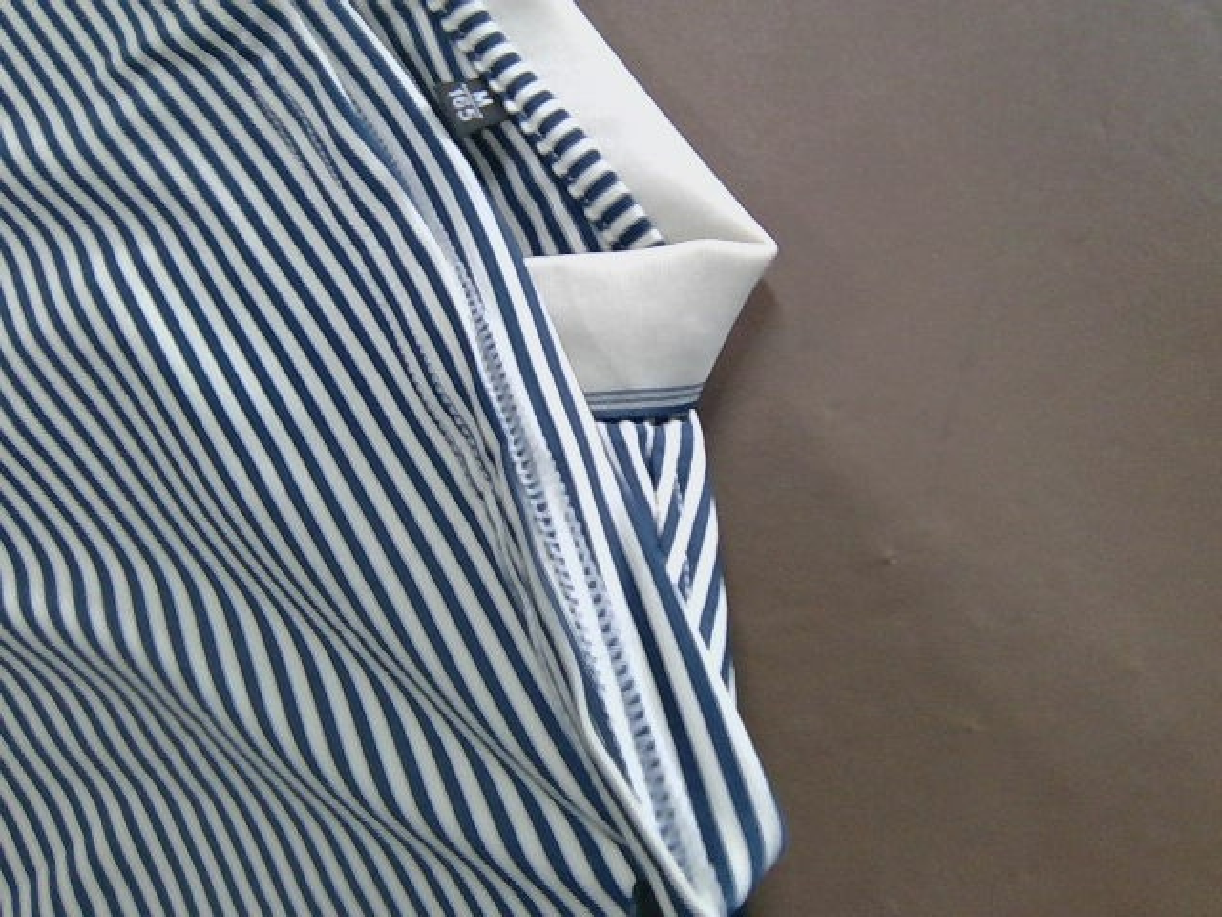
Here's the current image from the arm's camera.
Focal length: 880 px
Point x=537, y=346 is 27 mm above the table.
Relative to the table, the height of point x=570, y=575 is 36 mm.
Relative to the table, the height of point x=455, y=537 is 16 mm.
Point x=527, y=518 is 36 mm above the table.
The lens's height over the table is 210 mm.
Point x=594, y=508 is 32 mm above the table.
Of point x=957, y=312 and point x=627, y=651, point x=957, y=312 is lower.
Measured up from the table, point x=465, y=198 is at 20 mm.
